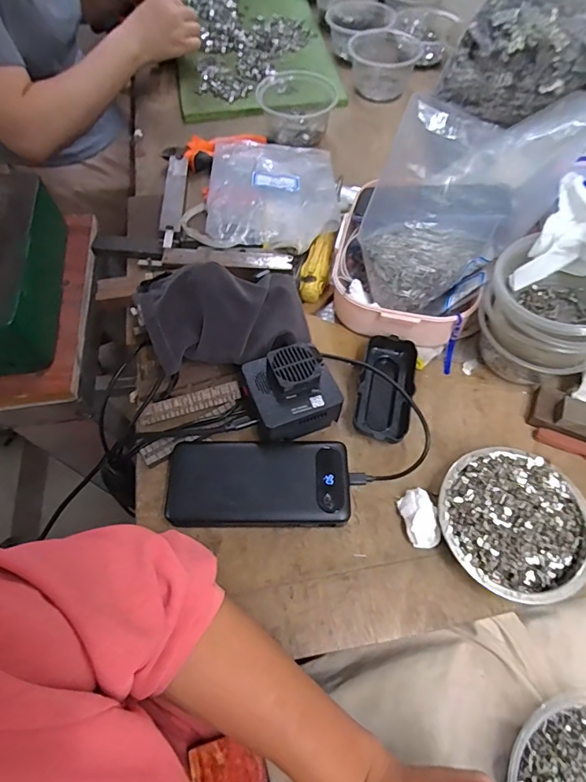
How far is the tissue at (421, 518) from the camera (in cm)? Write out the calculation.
Edges: (409, 489), (431, 549)
Actual size ≈ 5.4 cm
Apparent size = sqrt((431 - 409)^2 + (549 - 489)^2) = 64 px
Focal length ≈ 440 px
Depth = focal length * actual size / apparent size = 440 * 5.4 / 64 = 37.1 cm
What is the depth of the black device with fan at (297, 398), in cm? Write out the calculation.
Edges: (277, 348), (308, 435)
Actual size ≈ 8.5 cm
Apparent size = sqrt((308 - 277)^2 + (435 - 348)^2) = 92 px
Depth = focal length * actual size / apparent size = 440 * 8.5 / 92 = 40.7 cm
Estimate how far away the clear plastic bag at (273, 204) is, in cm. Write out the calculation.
Edges: (205, 201), (339, 201)
Actual size ≈ 17.1 cm
Apparent size = 339 - 205 = 134 px
Depth = focal length * actual size / apparent size = 440 * 17.1 / 134 = 56.1 cm
